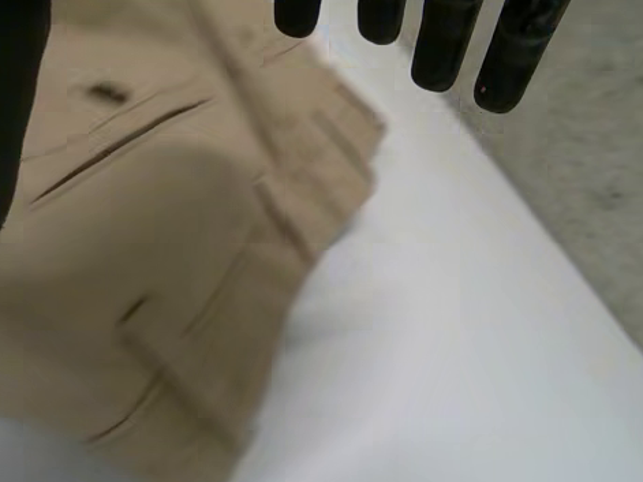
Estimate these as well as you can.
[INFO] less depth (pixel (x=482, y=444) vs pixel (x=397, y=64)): pixel (x=482, y=444)
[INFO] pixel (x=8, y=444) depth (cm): 14.4
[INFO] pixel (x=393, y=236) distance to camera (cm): 36.6
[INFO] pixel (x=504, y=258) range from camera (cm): 47.9
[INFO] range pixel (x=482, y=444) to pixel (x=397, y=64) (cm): 47.4
